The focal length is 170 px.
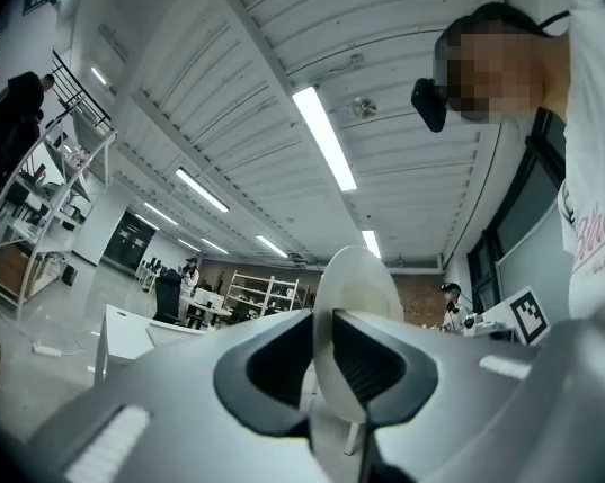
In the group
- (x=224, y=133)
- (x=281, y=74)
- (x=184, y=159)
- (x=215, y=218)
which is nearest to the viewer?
(x=281, y=74)

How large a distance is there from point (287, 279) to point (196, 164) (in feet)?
11.639

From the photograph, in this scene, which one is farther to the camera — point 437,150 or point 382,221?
point 382,221

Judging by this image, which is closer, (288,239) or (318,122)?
(318,122)

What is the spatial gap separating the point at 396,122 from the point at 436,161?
0.653 m

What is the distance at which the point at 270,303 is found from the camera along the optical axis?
14.640ft

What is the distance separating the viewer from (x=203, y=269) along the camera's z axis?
615.0 centimetres

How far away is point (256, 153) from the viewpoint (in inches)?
79.25

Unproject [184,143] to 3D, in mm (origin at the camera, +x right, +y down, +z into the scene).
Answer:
(-1699, -1329, 1958)

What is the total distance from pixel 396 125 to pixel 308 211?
1.922m

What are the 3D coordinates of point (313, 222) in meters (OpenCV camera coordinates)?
(0.209, -0.362, 3.186)

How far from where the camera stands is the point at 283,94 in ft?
3.586

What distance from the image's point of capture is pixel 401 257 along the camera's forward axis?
348.5 cm

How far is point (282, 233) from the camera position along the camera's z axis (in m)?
3.805

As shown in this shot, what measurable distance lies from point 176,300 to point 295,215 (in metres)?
2.268

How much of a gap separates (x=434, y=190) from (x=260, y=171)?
7.719 ft

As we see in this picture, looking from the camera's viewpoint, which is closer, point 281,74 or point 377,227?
point 281,74

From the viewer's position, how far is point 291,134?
5.369ft

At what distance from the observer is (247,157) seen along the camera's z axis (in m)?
2.099

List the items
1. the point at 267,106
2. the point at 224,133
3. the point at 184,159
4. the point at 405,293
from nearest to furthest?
the point at 267,106
the point at 224,133
the point at 184,159
the point at 405,293

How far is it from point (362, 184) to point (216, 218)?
12.347 ft

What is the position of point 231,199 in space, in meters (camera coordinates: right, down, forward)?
(-1.230, -0.701, 2.808)

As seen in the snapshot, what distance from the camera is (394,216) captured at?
2.370 m
